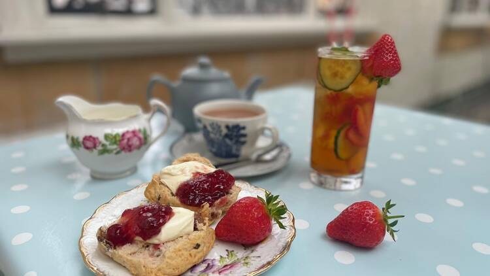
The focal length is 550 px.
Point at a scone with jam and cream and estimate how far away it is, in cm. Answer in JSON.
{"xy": [194, 187], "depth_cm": 48.6}
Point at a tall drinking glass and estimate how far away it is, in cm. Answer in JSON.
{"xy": [341, 119], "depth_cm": 56.0}
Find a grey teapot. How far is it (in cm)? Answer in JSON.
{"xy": [200, 89], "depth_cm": 70.3}
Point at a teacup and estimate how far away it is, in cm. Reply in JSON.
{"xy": [234, 128], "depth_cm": 60.5}
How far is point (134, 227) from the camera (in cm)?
44.2
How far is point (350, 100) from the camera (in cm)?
55.1
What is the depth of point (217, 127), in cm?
60.9
